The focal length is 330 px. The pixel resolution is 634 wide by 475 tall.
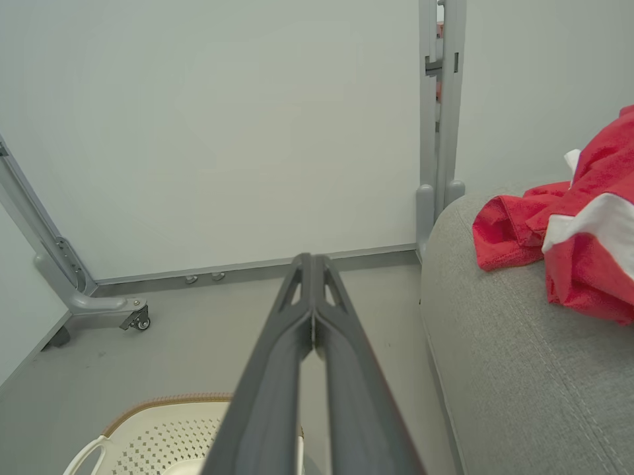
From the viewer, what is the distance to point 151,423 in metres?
0.45

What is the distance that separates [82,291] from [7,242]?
26.6cm

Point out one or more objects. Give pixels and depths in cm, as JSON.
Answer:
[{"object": "seat", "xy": [538, 370], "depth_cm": 24.9}]

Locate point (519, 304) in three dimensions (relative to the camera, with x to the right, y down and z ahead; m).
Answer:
(0.180, 0.060, 0.294)

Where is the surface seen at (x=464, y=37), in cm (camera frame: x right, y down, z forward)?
(26.5, -35.9, 58.0)

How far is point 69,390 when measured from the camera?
0.67 m

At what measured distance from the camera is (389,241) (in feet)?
2.65

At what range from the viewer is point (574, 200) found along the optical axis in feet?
0.77

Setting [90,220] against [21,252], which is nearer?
[21,252]

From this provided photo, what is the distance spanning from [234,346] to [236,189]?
1.170 ft

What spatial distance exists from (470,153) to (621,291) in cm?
55.8

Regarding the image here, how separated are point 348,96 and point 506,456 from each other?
1.957 ft

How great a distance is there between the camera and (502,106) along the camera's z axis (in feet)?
2.09

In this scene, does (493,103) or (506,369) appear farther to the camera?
(493,103)

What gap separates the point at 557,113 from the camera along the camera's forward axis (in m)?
0.64

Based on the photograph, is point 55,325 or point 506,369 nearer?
point 506,369

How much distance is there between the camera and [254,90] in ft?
2.07

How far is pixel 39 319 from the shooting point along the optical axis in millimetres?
696
